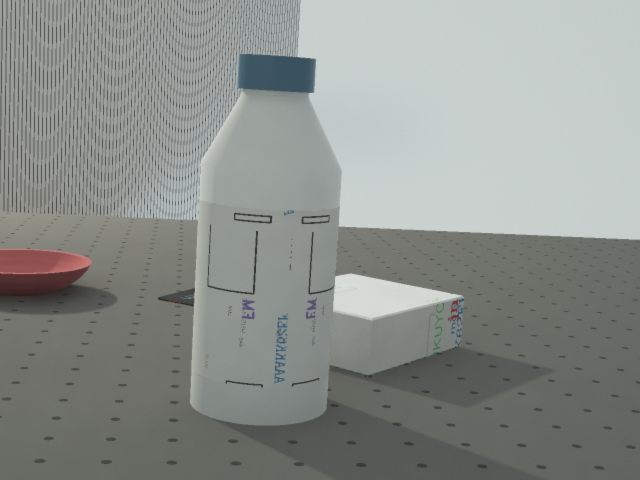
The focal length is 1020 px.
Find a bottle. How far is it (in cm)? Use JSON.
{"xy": [266, 253], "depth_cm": 37.7}
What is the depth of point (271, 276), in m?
0.378
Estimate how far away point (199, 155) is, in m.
5.430
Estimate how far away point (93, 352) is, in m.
0.473
